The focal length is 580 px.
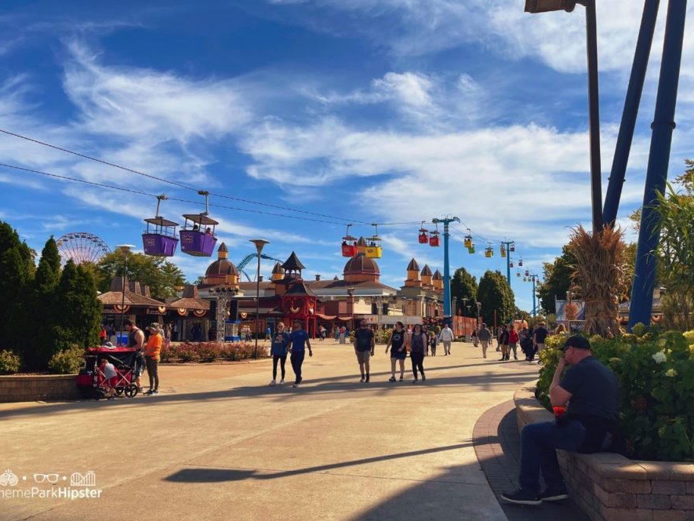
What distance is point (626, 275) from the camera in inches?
380

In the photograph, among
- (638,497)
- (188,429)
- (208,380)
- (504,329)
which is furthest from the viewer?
(504,329)

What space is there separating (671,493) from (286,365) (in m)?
18.3

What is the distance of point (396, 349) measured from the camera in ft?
48.5

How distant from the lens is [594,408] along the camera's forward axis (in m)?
4.55

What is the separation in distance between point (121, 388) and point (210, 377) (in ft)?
14.9

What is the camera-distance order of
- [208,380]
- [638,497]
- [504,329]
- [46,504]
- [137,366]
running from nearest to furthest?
[638,497]
[46,504]
[137,366]
[208,380]
[504,329]

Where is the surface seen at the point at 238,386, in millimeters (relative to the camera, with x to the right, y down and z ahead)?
(-2606, 3036, 14042)

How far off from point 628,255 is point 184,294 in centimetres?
5608

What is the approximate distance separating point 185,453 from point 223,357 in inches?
605

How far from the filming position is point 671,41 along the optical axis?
9437 mm

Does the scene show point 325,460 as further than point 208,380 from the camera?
No

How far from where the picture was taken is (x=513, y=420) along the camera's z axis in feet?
29.7

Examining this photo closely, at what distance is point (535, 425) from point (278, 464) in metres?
2.71

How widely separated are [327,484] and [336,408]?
4.83m

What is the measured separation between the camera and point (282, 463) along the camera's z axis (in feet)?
20.2

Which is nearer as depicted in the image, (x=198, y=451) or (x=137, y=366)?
(x=198, y=451)

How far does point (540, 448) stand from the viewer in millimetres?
4807

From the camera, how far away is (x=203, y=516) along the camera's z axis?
448 cm

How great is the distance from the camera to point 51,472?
5.80 meters

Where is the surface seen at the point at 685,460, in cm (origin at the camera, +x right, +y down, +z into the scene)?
(256, 151, 433)

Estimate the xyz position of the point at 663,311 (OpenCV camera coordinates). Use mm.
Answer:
(7022, 1126, 12745)
